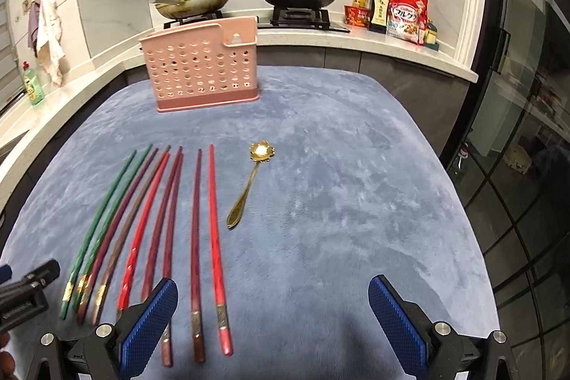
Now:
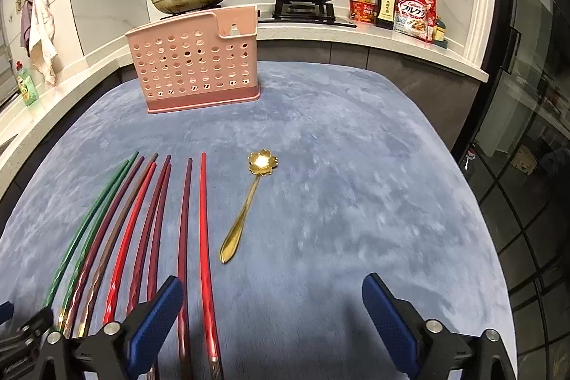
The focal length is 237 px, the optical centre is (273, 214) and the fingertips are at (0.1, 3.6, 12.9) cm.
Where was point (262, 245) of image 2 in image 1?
[261, 215]
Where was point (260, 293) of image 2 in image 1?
[259, 252]
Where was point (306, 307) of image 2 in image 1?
[298, 262]
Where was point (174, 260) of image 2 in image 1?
[188, 228]
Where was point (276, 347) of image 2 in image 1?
[273, 295]
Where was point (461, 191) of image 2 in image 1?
[438, 176]
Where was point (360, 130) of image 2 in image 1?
[347, 126]
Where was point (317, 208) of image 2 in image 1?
[307, 187]
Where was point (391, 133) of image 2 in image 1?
[375, 128]
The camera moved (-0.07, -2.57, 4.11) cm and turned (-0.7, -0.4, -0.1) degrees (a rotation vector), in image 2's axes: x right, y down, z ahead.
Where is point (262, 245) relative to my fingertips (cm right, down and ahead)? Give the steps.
In image 1: (261, 215)
Lens distortion: small
Without the rotation = (261, 215) rotated by (0.7, 0.4, 0.1) degrees = (263, 212)
Disparity in y = 212 - 245 = -33 px
Pixels from centre = 212 - 214 = -2 px
Depth = (focal length * move down - pixels from centre * move ahead) / disparity = (237 * (-2.57) - (-2) * 4.11) / (-33) = (-609.09 - (-8.22)) / (-33) = -600.87 / (-33) = 18.2 cm
Right of the camera = (x - centre x) * depth / focal length = (262 - 273) * 18.2 / 237 = -0.8 cm
Down from the camera = (y - centre y) * depth / focal length = (245 - 214) * 18.2 / 237 = 2.4 cm
From the fingertips = (right, down, depth) - fingertips = (-0.8, 2.4, 18.2) - (0.1, 3.6, 12.9) = (-0.9, -1.2, 5.3) cm
Is that point where the fingertips would close? no
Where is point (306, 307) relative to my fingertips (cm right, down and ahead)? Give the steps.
In image 1: (298, 262)
Lens distortion: too large to triangulate
Depth ≈ 15.2 cm
Right of the camera ≈ 2.2 cm
Down from the camera ≈ 6.3 cm
From the fingertips = (right, down, depth) - fingertips = (2.2, 6.3, 15.2) - (0.1, 3.6, 12.9) = (2.1, 2.7, 2.3) cm
Is that point where the fingertips would close? no
